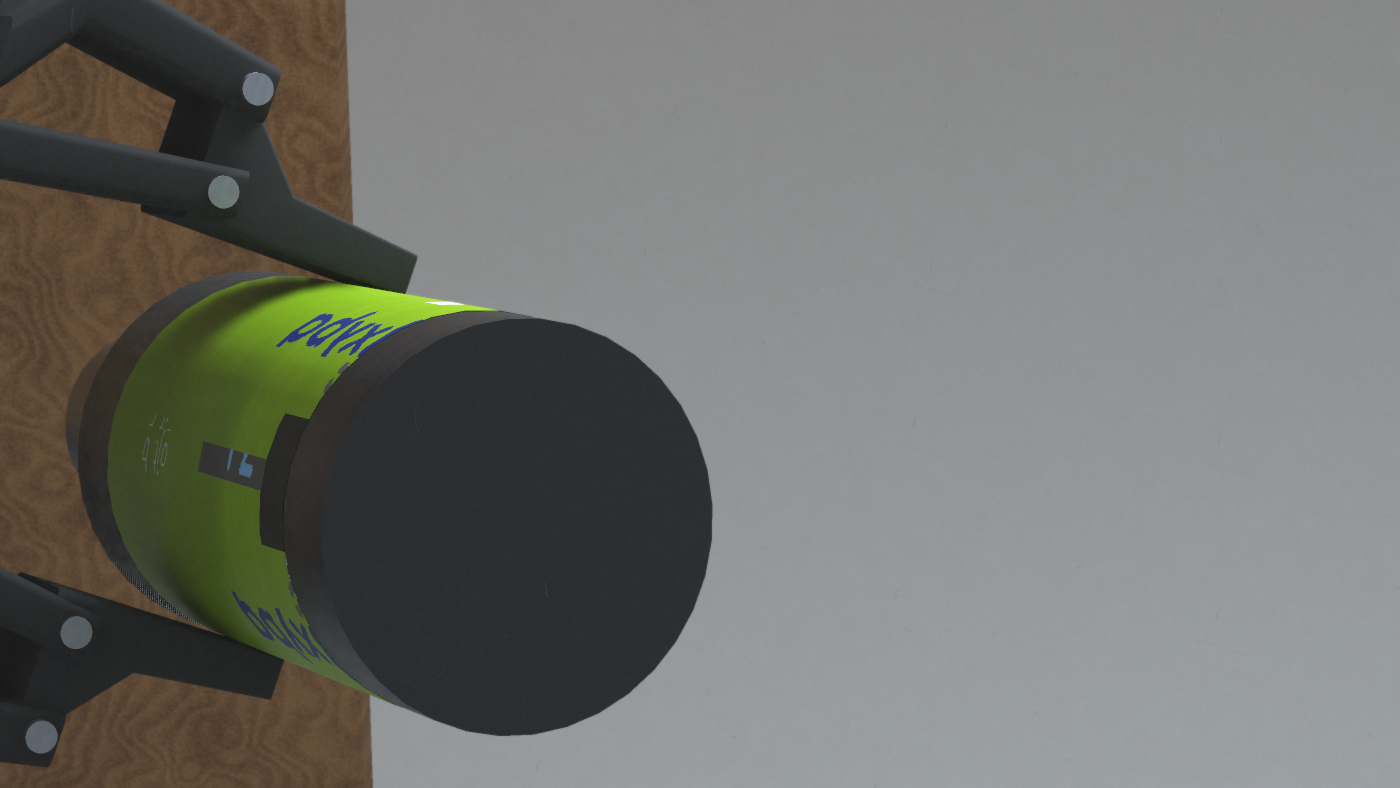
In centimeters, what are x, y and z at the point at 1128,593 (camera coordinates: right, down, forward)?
(21.5, 10.0, 232.4)

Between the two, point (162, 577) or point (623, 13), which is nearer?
point (162, 577)

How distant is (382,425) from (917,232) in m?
2.04

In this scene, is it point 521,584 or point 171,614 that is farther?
point 171,614

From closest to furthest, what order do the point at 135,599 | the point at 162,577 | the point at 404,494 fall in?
1. the point at 404,494
2. the point at 162,577
3. the point at 135,599

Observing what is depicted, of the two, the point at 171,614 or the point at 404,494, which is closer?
the point at 404,494

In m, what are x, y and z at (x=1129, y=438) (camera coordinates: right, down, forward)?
(0.226, 0.023, 2.443)

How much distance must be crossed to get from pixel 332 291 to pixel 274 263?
111.6cm

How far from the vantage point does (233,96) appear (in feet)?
2.10

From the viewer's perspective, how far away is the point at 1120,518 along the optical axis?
2380 mm

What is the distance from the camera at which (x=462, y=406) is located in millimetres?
587

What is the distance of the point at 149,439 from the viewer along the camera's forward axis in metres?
0.65

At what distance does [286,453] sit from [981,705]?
1664 millimetres

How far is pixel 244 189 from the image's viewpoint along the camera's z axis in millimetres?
640

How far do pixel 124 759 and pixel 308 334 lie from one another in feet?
4.24

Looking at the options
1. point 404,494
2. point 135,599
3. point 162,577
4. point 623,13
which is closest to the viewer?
point 404,494

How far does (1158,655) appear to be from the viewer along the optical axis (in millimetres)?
2280

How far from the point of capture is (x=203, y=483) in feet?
2.05

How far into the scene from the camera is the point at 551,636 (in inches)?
23.41

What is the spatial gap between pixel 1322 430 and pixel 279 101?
89.0 cm

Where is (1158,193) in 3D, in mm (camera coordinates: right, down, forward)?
(263, -115, 2659)

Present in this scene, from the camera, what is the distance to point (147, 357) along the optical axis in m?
0.66

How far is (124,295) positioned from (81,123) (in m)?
0.07
